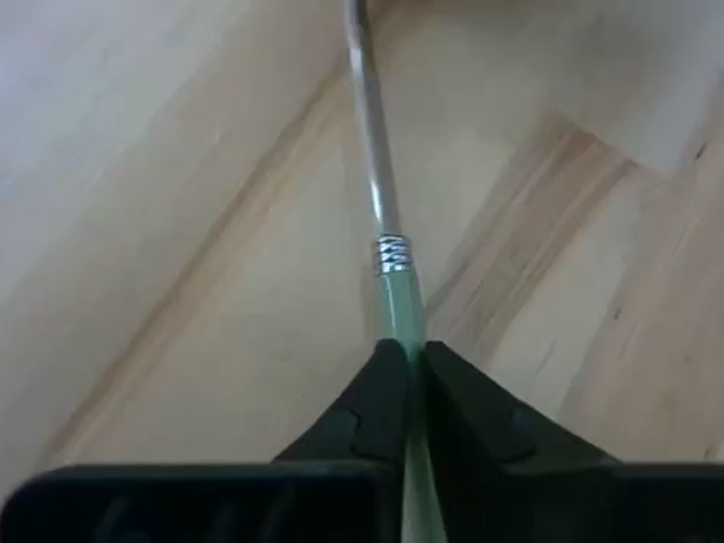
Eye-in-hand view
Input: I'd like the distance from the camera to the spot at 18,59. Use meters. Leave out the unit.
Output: 0.131
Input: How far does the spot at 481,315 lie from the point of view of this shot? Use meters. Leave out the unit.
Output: 0.128
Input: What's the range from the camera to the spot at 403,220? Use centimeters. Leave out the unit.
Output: 13.2
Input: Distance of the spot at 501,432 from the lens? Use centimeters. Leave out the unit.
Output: 6.5
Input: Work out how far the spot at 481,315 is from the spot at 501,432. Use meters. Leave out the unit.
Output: 0.065
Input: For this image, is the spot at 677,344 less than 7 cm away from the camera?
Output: No
